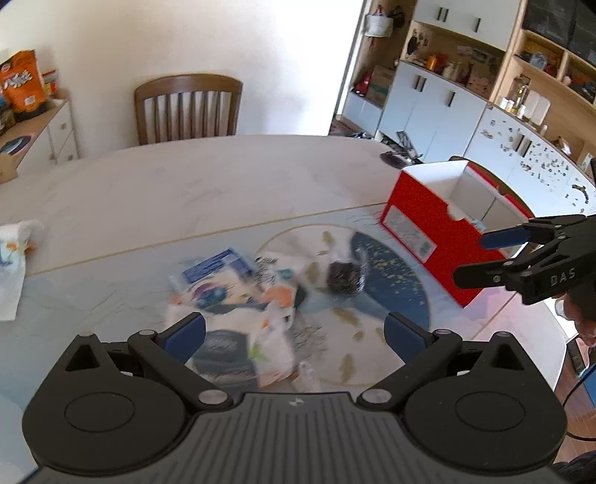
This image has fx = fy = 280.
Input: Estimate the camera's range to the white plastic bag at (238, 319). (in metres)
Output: ~0.223 m
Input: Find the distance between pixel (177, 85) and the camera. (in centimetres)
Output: ~88.5 cm
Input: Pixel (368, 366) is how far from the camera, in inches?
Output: ~10.7 in
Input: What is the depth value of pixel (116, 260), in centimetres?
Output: ~30.1 cm
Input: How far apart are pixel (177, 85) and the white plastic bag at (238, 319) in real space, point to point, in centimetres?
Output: ~105.5 cm
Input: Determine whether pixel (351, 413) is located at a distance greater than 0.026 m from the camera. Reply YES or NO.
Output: YES
